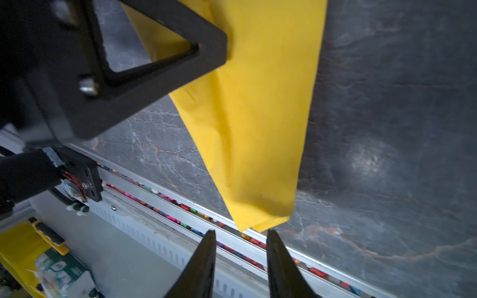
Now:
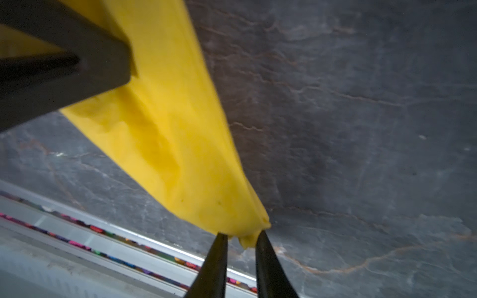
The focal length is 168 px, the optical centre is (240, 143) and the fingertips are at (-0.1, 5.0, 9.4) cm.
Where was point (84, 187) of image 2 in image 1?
[179, 175]
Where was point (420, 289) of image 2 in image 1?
out of view
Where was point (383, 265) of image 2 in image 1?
[458, 255]
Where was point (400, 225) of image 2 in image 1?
[476, 211]
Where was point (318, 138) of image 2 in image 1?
[369, 125]
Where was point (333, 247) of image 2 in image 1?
[394, 231]
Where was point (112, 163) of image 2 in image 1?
[198, 155]
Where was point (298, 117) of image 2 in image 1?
[347, 108]
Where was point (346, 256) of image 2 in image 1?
[410, 242]
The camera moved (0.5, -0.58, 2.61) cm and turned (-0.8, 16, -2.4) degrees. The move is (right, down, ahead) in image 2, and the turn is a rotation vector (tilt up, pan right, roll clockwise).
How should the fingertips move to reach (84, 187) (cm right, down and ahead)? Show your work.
Match in image 1: (179, 175)
Lens distortion: small
Without the rotation = (179, 175) rotated by (0.8, -16, 2.4) degrees = (117, 173)
Parallax in x = 117 - 84 = 33 px
Pixels from centre = 117 - 240 = -123 px
Depth = (focal length * move right - pixels from centre * move ahead) / parallax = (168 * 0.5 - (-123) * 2.61) / 33 = (84 - (-321.03)) / 33 = 405.03 / 33 = 12.3 cm
Right of the camera = (x - centre x) * depth / focal length = (84 - 240) * 12.3 / 168 = -11.4 cm
Down from the camera = (y - centre y) * depth / focal length = (187 - 143) * 12.3 / 168 = 3.2 cm
From the fingertips = (right, down, depth) - fingertips = (-11.4, 3.2, 12.3) - (-0.1, 5.0, 9.4) = (-11.3, -1.8, 2.9) cm
Is that point where the fingertips would close? no
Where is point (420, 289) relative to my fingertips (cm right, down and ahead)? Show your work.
Match in image 1: out of view, so can't triangulate
Depth by eye ~ 10.3 cm
Right of the camera ~ 11.1 cm
Down from the camera ~ 8.5 cm
From the fingertips = (right, down, depth) - fingertips = (11.1, 8.5, 10.3) - (-0.1, 5.0, 9.4) = (11.2, 3.5, 0.9) cm
Is that point where the fingertips would close? no
